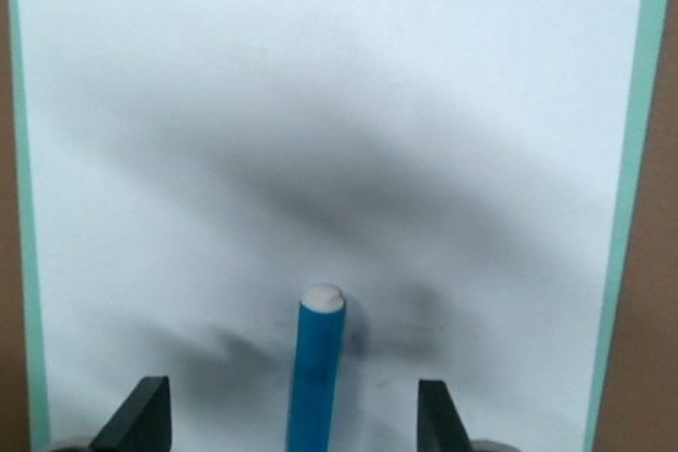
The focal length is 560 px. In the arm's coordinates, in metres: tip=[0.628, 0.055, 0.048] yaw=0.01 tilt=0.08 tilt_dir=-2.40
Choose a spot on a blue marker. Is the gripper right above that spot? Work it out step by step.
Blue marker: at (320, 325)
Where the gripper would land: (309, 352)
Gap right in the picture: about 0.004 m
Gap up in the picture: about 0.010 m
Picture right, in the arm's axes = (cos(yaw), sin(yaw)) = (cos(0.01), sin(0.01)) = (1.000, 0.010)
Picture up, in the arm's axes = (-sin(yaw), cos(yaw)) = (-0.010, 1.000)
Move = gap right * picture right + gap up * picture up = 0.004 * (1.000, 0.010) + 0.010 * (-0.010, 1.000) = (0.004, 0.010) m
Goal = tip + move = (0.628, 0.055) + (0.004, 0.010) = (0.632, 0.065) m
Distance to move = sqrt(0.004^2 + 0.010^2) = 0.011 m
Lined up (within 0.02 m)? 0.011 < 0.02, so yes
